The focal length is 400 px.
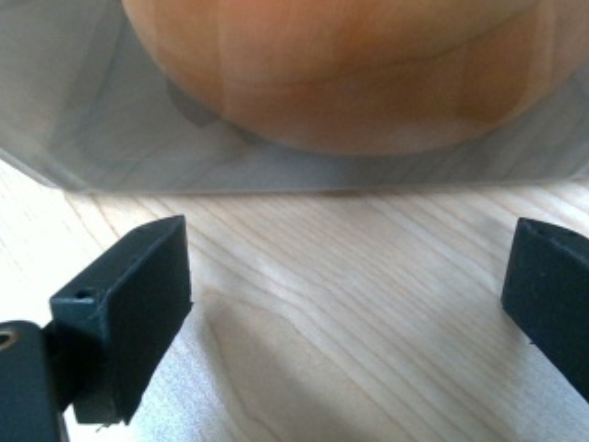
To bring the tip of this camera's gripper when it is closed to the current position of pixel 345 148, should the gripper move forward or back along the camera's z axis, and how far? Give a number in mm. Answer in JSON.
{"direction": "back", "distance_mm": 25}

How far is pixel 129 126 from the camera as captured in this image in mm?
85

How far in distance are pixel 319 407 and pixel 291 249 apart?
1.70 inches

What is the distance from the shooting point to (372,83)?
75mm

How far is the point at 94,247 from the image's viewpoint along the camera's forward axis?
126 millimetres

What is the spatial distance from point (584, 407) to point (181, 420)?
0.316ft

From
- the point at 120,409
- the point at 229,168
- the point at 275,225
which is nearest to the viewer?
the point at 120,409

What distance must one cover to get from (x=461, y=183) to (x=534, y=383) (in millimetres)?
56

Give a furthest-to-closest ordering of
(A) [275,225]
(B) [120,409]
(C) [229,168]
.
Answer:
(A) [275,225], (C) [229,168], (B) [120,409]

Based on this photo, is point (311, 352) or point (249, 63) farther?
point (311, 352)

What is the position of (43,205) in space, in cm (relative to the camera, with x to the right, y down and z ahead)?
(-8.4, -0.5, 13.6)

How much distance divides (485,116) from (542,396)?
6.7cm

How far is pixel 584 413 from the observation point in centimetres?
8.9

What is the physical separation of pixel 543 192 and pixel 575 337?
60mm

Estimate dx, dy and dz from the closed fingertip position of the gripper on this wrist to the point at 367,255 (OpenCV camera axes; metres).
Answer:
(0.009, 0.001, 0.001)

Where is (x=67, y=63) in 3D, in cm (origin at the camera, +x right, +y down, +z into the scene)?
(-3.9, -2.7, 6.9)

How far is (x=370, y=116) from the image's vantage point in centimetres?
7.6

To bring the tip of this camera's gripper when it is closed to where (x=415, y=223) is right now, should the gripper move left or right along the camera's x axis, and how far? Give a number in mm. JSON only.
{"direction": "right", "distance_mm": 23}

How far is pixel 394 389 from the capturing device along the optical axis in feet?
0.32

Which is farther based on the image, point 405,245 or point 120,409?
point 405,245

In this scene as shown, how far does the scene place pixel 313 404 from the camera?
0.10m

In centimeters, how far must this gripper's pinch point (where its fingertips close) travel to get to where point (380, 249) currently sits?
1.2

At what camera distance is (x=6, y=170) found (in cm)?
14.5

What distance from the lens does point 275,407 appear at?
9.8 cm

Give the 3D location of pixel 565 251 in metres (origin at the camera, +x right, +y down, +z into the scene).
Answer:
(0.050, 0.006, 0.072)

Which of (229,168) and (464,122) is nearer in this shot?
(464,122)
